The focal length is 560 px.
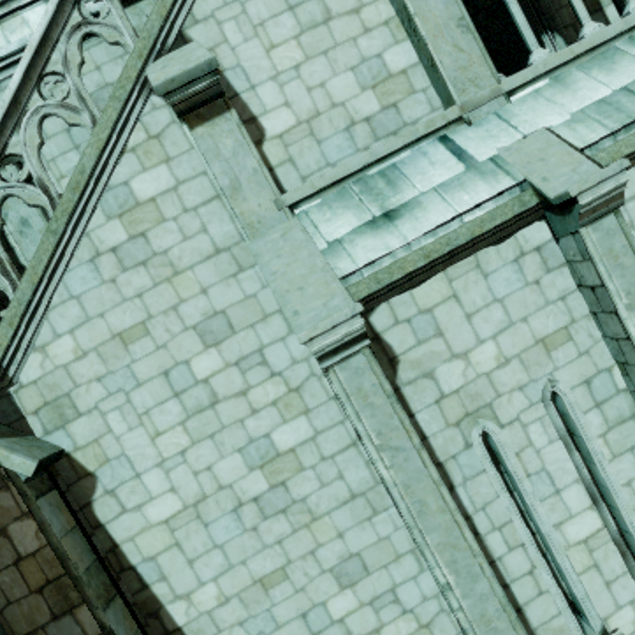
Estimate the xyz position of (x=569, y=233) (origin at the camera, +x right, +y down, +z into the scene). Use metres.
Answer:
(2.79, -0.92, 6.10)

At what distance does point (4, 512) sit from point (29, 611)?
1163 millimetres

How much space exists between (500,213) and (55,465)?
6.20 metres

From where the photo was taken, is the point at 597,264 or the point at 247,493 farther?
the point at 247,493

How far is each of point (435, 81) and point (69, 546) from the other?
7303mm

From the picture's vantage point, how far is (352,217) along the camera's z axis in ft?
21.9

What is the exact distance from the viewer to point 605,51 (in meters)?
7.19

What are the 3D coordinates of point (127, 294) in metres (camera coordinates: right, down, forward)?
(-2.36, -0.26, 7.31)

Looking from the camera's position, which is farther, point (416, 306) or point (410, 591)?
point (410, 591)

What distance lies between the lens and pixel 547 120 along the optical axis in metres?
6.72

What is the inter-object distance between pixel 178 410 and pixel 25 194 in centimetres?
323

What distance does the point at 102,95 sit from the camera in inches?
390

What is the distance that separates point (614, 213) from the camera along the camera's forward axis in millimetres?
5928

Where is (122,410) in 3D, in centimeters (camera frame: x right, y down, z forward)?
(-244, 121, 726)

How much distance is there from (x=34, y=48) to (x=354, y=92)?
387 centimetres

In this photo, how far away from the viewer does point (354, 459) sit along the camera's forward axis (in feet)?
24.0

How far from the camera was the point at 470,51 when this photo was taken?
7.11 m

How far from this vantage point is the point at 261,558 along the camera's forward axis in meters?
7.25

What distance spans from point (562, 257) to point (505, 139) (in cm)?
156

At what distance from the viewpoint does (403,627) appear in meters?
7.28
